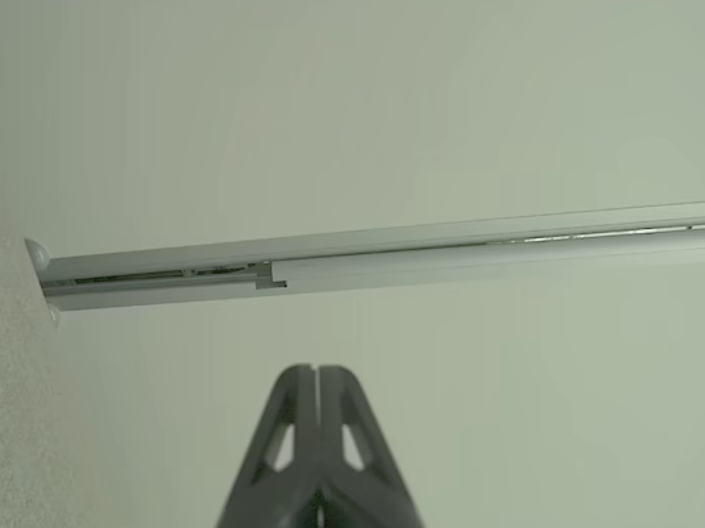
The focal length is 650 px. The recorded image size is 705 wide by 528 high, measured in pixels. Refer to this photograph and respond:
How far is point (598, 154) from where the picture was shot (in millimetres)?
734

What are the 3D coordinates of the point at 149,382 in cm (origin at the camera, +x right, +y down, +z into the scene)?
(-25.1, 14.7, 78.5)

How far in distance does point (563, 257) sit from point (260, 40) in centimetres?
41.5

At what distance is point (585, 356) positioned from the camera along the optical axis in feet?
2.716

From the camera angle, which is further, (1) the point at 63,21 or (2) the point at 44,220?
(2) the point at 44,220

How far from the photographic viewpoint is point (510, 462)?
0.891 m

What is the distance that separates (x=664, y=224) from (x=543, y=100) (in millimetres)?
220

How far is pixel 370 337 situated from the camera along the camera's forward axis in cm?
79.0

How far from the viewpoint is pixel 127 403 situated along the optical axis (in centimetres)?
79.6

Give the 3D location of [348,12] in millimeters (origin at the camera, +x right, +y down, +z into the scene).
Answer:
(-3, -242, 651)

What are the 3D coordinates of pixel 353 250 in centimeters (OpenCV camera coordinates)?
(0.3, -1.5, 75.5)

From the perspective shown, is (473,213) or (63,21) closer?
(63,21)

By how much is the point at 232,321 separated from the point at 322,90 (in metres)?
0.282

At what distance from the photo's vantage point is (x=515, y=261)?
2.510 feet

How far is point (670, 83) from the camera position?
2.320 feet

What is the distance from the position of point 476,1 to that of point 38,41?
42.4 centimetres

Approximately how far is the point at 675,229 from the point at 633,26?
24.1 cm

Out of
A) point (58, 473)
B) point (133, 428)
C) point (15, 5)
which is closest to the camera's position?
point (58, 473)

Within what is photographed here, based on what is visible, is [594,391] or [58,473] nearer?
[58,473]

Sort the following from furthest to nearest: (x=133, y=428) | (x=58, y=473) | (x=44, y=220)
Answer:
(x=133, y=428), (x=44, y=220), (x=58, y=473)

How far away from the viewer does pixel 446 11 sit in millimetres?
658

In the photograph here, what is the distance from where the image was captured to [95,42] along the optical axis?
0.637 m

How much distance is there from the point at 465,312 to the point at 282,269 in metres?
0.228
